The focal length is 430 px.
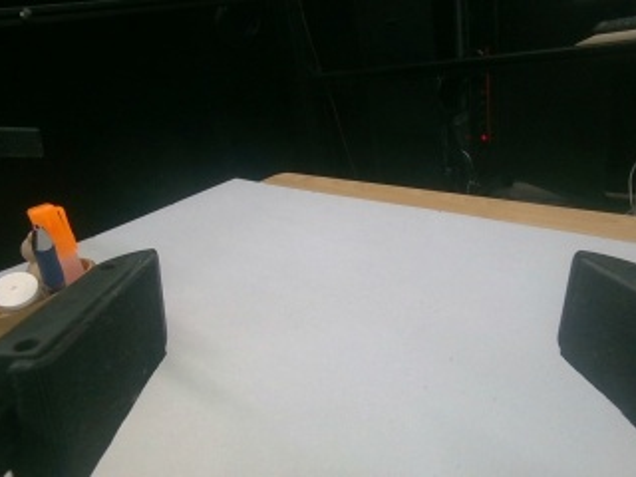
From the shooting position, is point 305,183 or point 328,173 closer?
point 305,183

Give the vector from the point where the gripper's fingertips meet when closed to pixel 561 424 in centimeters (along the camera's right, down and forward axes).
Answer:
(11.1, 8.5, 9.8)

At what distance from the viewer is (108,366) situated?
70 millimetres

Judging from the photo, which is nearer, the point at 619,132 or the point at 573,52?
the point at 573,52

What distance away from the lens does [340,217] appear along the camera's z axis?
507mm

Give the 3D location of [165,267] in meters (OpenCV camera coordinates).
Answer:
(-0.163, 0.031, 0.463)

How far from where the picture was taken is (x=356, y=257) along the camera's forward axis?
1.344 ft

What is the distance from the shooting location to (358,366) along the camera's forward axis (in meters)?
0.274

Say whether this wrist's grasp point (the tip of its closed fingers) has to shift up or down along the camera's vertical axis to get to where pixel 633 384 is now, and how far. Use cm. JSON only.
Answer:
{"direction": "down", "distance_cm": 1.9}

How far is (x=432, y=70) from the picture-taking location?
3.788 ft

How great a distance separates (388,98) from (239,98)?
1.691ft

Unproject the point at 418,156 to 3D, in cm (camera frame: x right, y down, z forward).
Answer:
(37.5, -30.8, 161.7)

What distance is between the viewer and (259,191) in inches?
25.96

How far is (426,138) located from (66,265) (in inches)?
58.37

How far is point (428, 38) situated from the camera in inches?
58.07

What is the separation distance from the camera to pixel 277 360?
11.55 inches

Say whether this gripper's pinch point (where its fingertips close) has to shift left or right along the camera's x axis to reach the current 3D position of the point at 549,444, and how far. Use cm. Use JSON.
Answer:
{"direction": "right", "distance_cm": 10.1}

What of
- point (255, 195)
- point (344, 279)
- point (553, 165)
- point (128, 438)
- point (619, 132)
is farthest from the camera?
point (553, 165)

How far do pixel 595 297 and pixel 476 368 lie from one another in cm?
18.9

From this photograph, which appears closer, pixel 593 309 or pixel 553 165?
pixel 593 309

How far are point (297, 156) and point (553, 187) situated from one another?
1.090 meters

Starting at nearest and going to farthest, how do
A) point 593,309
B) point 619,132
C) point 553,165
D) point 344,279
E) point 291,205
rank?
point 593,309
point 344,279
point 291,205
point 619,132
point 553,165

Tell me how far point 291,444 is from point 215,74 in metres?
1.282

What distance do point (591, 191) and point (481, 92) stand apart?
0.647 meters

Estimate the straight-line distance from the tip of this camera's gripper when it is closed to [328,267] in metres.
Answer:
0.289

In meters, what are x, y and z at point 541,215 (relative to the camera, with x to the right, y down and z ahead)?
(0.238, -0.024, 0.460)

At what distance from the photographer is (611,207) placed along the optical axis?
1.626 m
